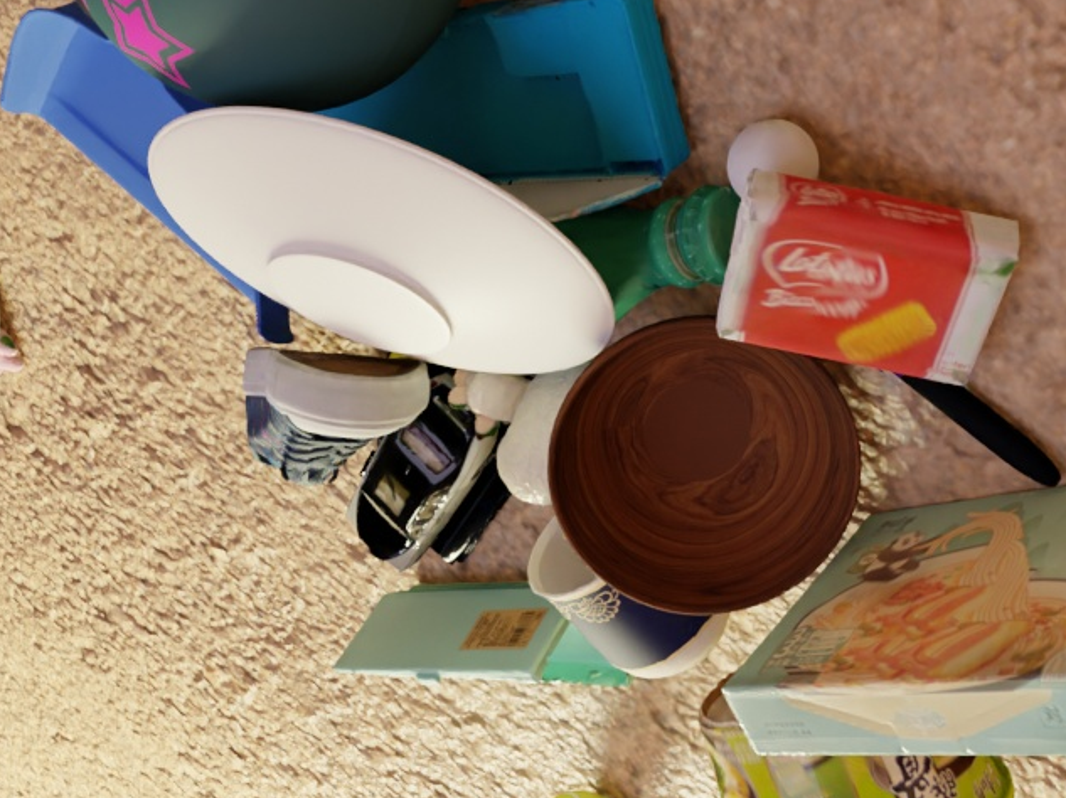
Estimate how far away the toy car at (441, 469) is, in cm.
91.5
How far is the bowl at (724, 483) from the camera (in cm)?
75.5
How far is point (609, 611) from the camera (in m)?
0.796
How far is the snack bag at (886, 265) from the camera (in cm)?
65.4
